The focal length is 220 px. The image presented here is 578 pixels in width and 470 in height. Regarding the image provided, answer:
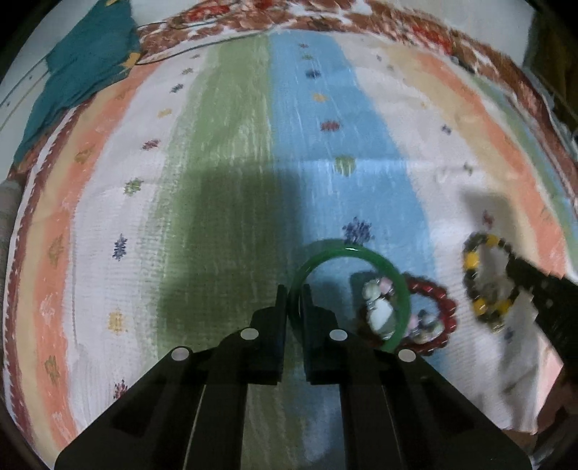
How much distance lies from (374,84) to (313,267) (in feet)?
0.84

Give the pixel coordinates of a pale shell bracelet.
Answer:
(379, 307)

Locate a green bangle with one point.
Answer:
(365,255)

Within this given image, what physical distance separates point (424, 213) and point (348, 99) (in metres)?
0.15

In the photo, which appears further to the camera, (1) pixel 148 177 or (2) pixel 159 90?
(2) pixel 159 90

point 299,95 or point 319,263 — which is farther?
point 299,95

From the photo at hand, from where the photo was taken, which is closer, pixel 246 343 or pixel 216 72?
pixel 246 343

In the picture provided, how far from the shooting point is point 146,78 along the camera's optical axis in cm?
24.9

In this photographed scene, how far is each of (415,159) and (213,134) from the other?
0.19 metres

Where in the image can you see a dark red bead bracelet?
[439,297]

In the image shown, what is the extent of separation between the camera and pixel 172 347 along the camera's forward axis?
4.55 inches

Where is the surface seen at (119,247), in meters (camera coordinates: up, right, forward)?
(-0.007, -0.140, 0.139)

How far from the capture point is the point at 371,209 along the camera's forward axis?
157 millimetres

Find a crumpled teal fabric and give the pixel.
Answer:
(86, 62)

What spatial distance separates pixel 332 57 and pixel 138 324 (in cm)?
40.9

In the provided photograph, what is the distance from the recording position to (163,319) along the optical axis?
12.2 cm

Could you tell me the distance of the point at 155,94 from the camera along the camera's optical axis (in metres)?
0.22

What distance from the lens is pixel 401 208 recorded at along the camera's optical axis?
0.517 ft

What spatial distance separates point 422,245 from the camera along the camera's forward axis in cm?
14.6

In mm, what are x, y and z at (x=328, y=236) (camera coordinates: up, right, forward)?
(2, 24, 150)

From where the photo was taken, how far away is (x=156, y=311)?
0.406 ft
